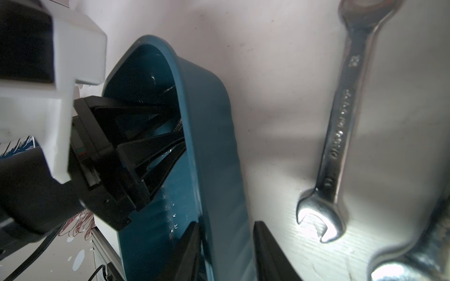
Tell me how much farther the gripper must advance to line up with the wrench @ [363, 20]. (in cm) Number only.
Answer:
4.3
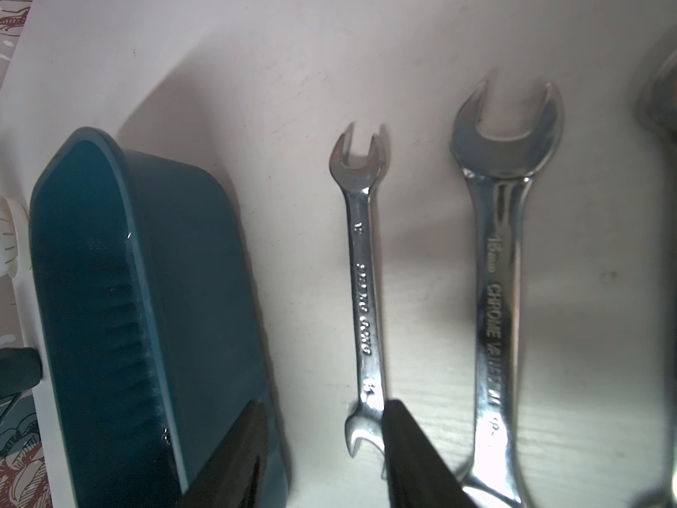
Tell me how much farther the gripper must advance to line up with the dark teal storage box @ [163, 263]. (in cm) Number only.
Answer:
4.5
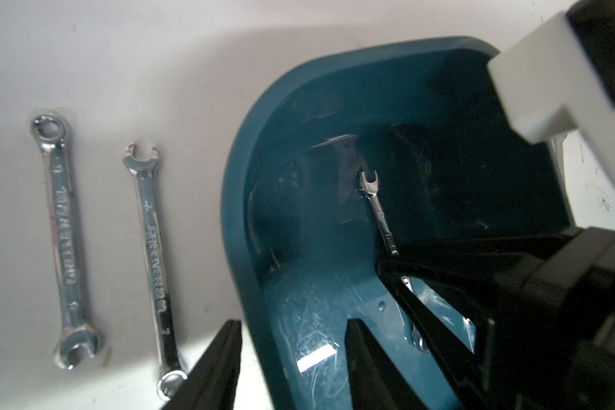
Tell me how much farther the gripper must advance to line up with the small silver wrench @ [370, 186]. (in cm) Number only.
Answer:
7.0
